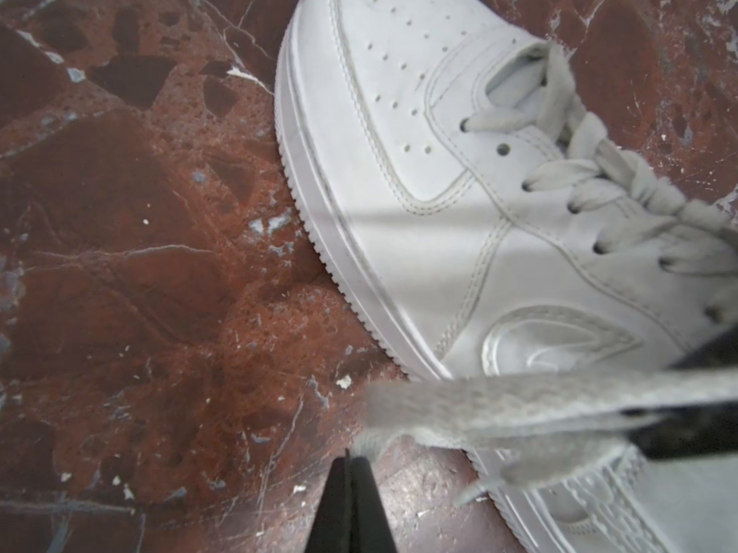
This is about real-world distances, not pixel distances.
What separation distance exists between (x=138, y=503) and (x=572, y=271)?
0.16 metres

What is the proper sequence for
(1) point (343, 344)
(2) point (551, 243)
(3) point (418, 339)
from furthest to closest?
1. (1) point (343, 344)
2. (3) point (418, 339)
3. (2) point (551, 243)

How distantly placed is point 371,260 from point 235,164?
0.07 m

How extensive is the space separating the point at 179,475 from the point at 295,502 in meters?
0.04

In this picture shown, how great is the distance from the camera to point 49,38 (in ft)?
0.42

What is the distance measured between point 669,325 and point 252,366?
13.0 centimetres

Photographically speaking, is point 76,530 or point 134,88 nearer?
point 76,530

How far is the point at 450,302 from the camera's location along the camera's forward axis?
0.367 feet

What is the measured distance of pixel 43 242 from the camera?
11.7 cm

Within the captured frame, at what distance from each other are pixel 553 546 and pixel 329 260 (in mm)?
132

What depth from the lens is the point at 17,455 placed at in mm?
105

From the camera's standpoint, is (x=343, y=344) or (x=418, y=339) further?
(x=343, y=344)

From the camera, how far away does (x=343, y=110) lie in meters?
0.12

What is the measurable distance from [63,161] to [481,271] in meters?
0.16

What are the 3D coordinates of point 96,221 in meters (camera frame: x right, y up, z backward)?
(-0.104, 0.020, -0.124)

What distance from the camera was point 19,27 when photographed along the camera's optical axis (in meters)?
0.13

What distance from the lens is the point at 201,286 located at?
13.2 centimetres

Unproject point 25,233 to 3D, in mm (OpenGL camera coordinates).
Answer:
(-125, 15, -116)

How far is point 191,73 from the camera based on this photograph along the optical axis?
0.15 m

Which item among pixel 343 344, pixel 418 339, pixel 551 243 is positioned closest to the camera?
pixel 551 243

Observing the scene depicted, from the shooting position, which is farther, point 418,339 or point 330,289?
point 330,289

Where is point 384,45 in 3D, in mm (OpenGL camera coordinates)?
(5, 72, -115)

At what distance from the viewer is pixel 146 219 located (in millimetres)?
130
